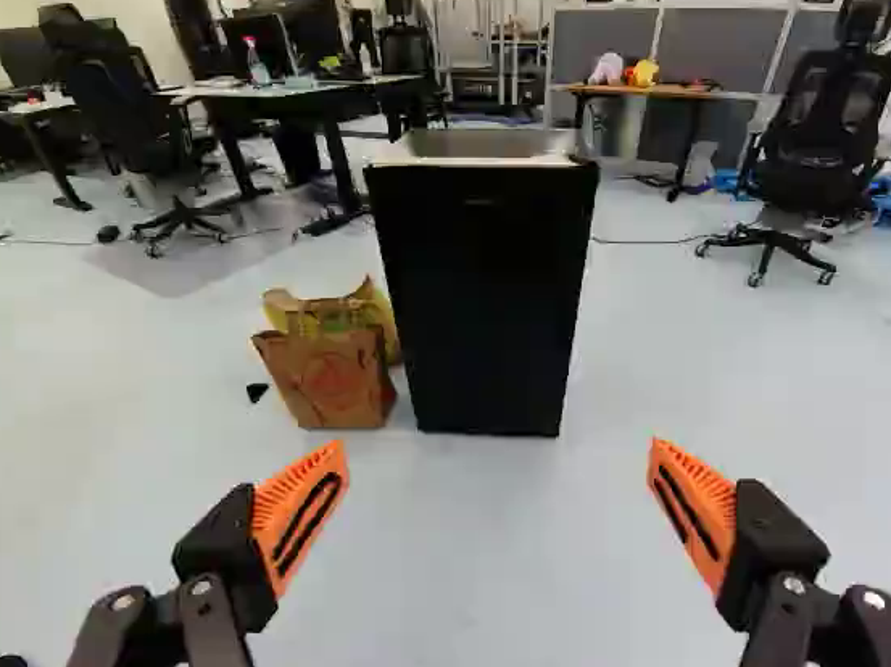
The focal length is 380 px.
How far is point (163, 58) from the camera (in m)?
4.695
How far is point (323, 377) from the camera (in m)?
1.163
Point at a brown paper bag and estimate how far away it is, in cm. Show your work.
Location: (334, 382)
Edges: (274, 380), (388, 377)
Apparent size = √((388 − 274)² + (380 − 377)²) = 114 px
True size ≈ 33.4 cm
Distance = focal length × true size ÷ apparent size = 380 × 33.4 ÷ 114 = 111.3 cm
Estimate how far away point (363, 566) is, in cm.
91.8
